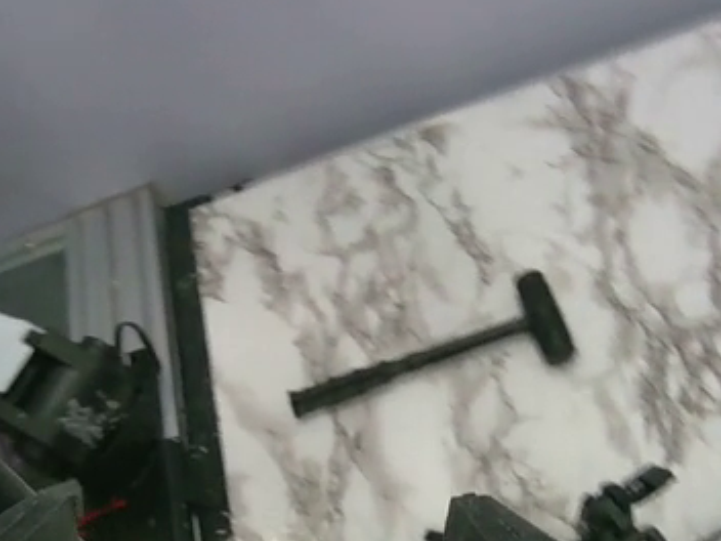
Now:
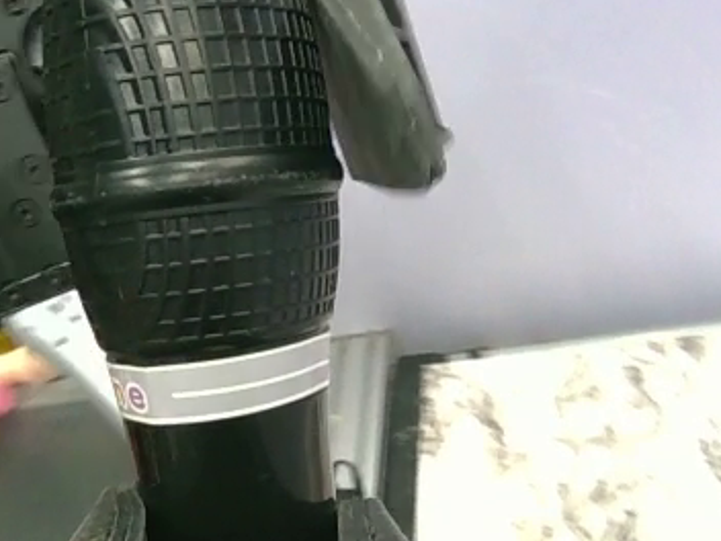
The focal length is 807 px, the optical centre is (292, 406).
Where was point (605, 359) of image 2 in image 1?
[356, 165]
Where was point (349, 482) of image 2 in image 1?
[139, 343]
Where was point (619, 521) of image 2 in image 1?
[391, 315]
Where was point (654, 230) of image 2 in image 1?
[374, 26]
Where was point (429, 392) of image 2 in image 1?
[200, 235]
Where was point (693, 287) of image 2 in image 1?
[424, 77]
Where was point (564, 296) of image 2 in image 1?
[307, 111]
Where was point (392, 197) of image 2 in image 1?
[109, 41]
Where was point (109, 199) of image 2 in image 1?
out of view
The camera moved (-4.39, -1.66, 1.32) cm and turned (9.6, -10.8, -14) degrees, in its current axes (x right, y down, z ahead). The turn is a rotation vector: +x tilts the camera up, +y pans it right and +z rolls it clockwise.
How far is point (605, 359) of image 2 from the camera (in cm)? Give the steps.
Same point in image 1: (356, 165)
Lens distortion: small
With the camera's turn undone = (356, 165) rotated by (-9.6, 10.8, 14) degrees = (549, 340)
Disparity in x = 549 - 605 = -56 px
Pixels from centre = 549 - 292 = 257 px
Depth = (focal length * move right - pixels from centre * move ahead) / disparity = (807 * (-4.39) - 257 * 1.32) / (-56) = (-3542.73 - 339.24) / (-56) = -3881.97 / (-56) = 69.3 cm
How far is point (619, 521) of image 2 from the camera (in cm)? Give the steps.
Same point in image 1: (391, 315)
Lens distortion: small
With the camera's turn undone = (391, 315) rotated by (-9.6, 10.8, 14) degrees = (553, 496)
Disparity in x = 553 - 619 = -66 px
Pixels from centre = 553 - 292 = 261 px
Depth = (focal length * move right - pixels from centre * move ahead) / disparity = (807 * (-4.39) - 261 * 1.32) / (-66) = (-3542.73 - 344.52) / (-66) = -3887.25 / (-66) = 58.9 cm
